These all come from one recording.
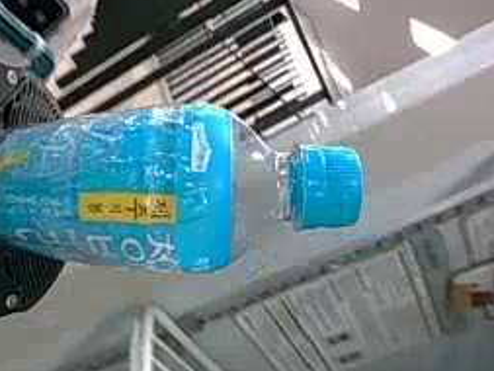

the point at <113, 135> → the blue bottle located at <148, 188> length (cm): 2.1
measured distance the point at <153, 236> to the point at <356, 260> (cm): 22.9
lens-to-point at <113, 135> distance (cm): 11.7
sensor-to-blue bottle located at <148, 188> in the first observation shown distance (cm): 10.9
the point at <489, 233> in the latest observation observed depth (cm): 32.0
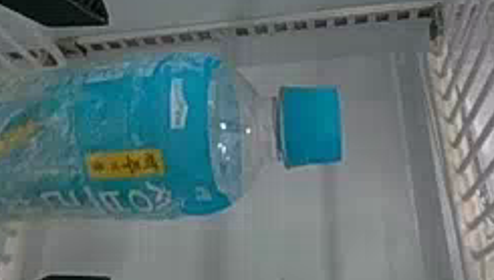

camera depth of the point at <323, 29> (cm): 30.8
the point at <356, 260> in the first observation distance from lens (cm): 31.4
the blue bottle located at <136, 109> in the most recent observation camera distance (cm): 15.2
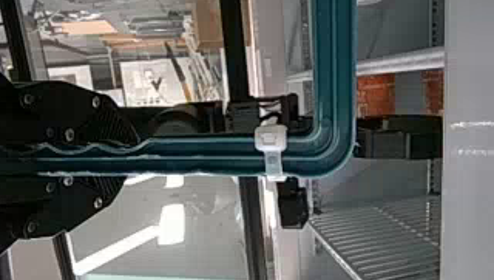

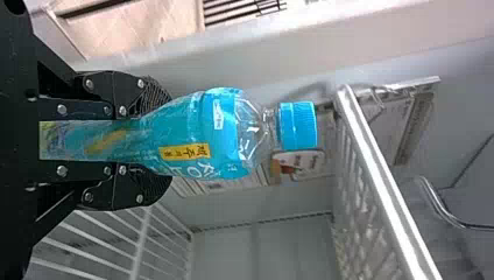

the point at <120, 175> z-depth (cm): 13.2
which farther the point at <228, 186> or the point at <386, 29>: point at <228, 186>
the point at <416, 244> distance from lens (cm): 13.7
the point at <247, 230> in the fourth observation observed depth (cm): 50.6
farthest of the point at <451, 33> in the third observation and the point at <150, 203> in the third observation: point at <150, 203> in the third observation
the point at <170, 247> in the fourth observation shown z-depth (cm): 43.0
